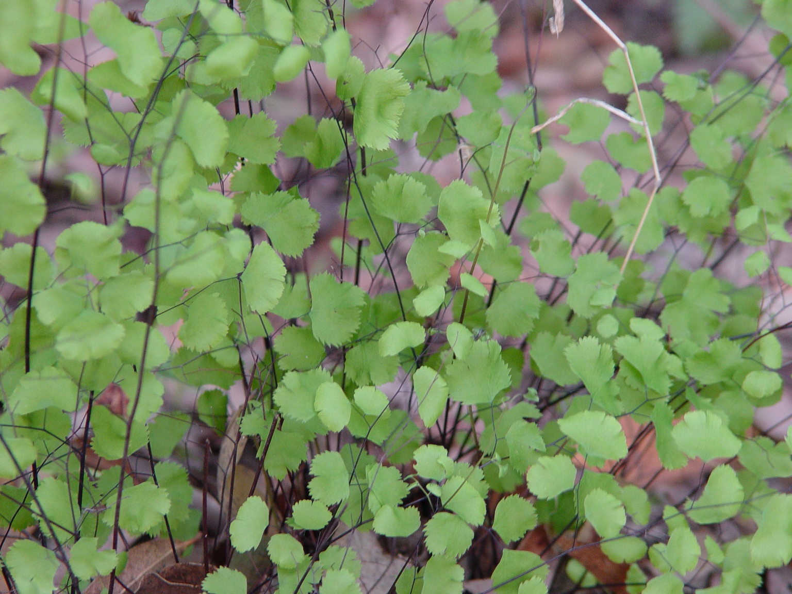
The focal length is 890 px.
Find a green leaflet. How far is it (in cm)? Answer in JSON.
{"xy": [379, 108], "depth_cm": 14.0}
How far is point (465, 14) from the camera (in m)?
0.172
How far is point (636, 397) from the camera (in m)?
0.164
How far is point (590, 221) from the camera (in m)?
0.189
